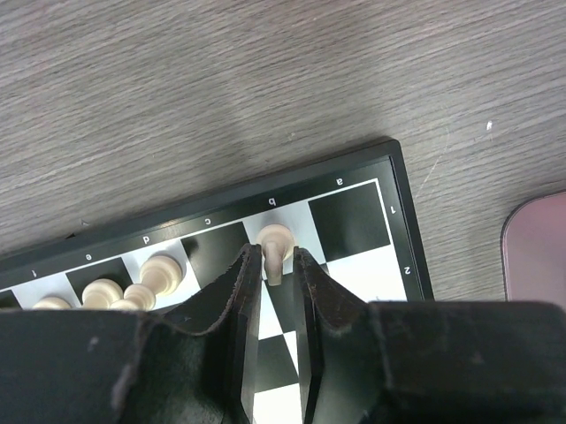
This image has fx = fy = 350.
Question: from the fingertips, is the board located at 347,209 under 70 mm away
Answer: Yes

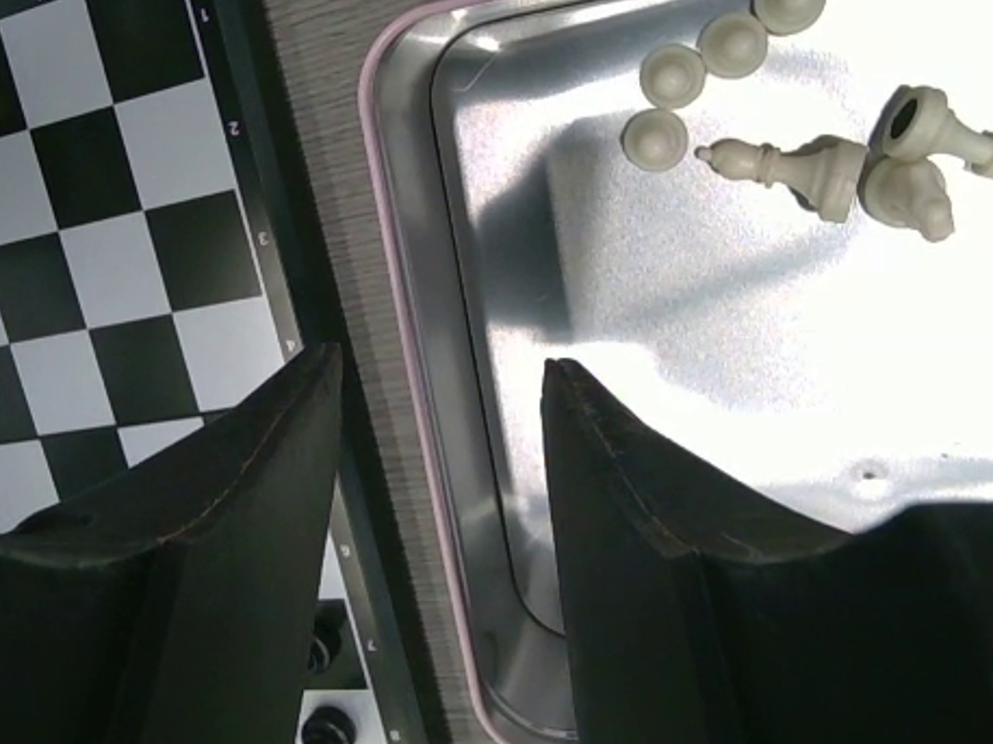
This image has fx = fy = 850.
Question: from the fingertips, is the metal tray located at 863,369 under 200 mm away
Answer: Yes

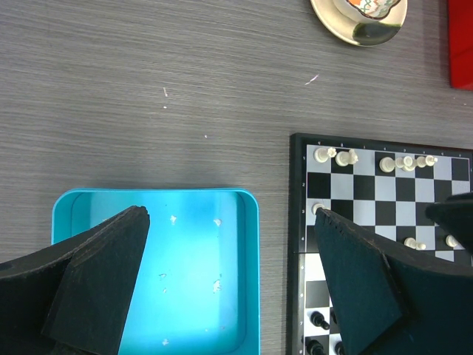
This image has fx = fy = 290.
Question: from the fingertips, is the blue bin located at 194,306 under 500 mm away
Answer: Yes

